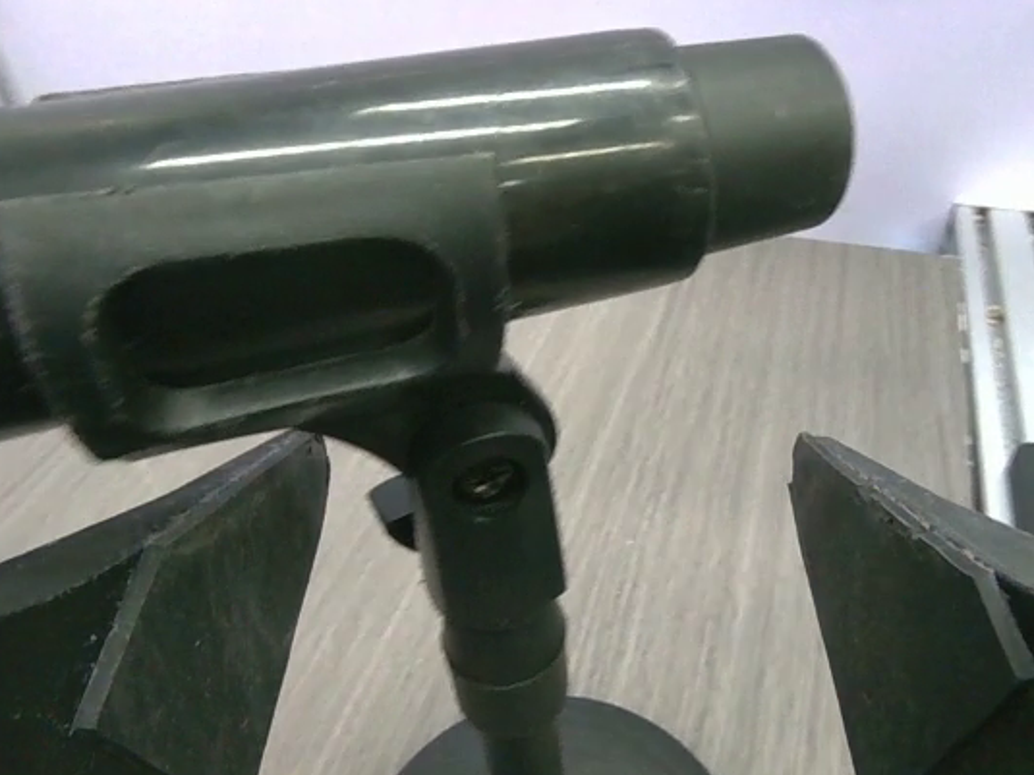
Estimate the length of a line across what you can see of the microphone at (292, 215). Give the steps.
Actual size: about 3.6 cm
Opposite edges: (277, 74), (315, 414)
Size in pixels = sqrt((315 - 277)^2 + (414 - 74)^2) = 342 px
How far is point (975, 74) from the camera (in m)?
0.46
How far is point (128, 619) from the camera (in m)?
0.08
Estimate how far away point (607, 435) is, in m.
0.38
